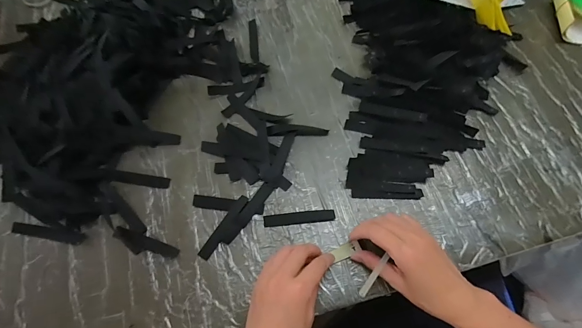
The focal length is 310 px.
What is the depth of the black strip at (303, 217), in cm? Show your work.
Endpoints: (263, 221), (335, 214)
True span ≈ 9.4 cm
Apparent span = √((335 - 263)² + (221 - 214)²) = 72 px
Depth = focal length · true span / apparent span = 310 · 9.4 / 72 = 40.5 cm
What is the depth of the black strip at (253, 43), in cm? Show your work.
Endpoints: (252, 19), (254, 62)
True span ≈ 7.4 cm
Apparent span = √((254 - 252)² + (62 - 19)²) = 43 px
Depth = focal length · true span / apparent span = 310 · 7.4 / 43 = 53.3 cm
